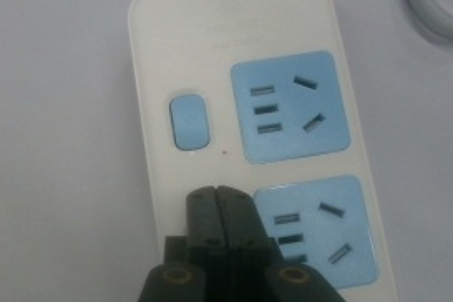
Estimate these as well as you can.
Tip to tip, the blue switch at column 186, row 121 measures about 1.9cm.
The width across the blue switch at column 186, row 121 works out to 1.1cm.
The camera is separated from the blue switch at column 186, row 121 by 11.7cm.
